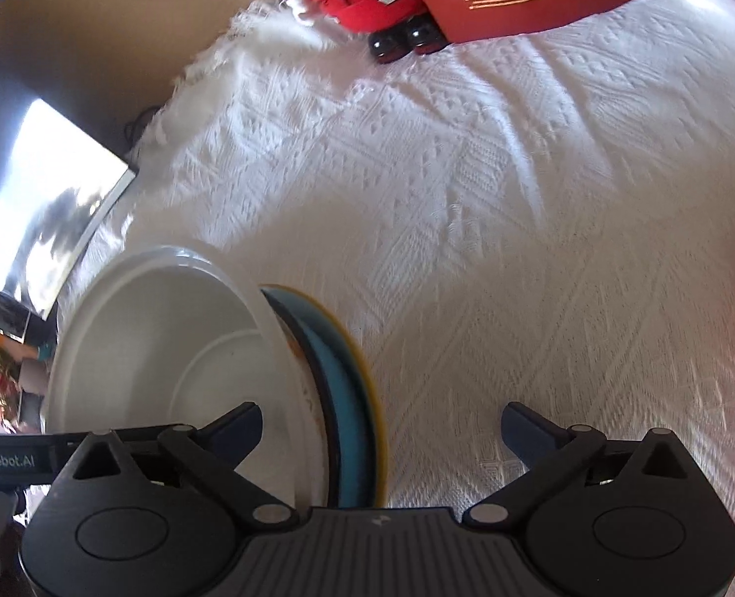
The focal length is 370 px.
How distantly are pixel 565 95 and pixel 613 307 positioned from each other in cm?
14.0

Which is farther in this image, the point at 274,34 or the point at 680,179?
the point at 274,34

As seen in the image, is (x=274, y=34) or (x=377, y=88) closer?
(x=377, y=88)

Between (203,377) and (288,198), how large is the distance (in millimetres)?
177

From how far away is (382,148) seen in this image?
254 mm

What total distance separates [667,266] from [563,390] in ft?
0.244

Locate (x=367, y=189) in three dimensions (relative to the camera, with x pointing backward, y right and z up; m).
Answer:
(-0.246, 0.000, 0.075)

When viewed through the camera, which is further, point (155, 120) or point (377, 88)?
point (155, 120)

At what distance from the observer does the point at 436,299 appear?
0.185 metres

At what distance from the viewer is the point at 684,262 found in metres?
0.117

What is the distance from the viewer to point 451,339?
0.568ft

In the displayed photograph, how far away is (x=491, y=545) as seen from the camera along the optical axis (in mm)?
45

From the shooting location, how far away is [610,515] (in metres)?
0.045

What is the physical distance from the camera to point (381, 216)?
0.230 meters

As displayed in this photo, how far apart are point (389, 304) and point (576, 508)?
15.8 centimetres

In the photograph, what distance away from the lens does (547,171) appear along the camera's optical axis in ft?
0.564

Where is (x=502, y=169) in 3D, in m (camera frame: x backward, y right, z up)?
(-0.190, 0.075, 0.074)
